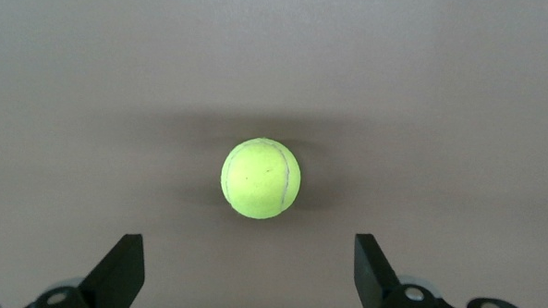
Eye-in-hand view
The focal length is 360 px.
**What's the remaining forward stroke to the tennis ball?
(A) 111 mm
(B) 228 mm
(C) 26 mm
(D) 54 mm**
(A)

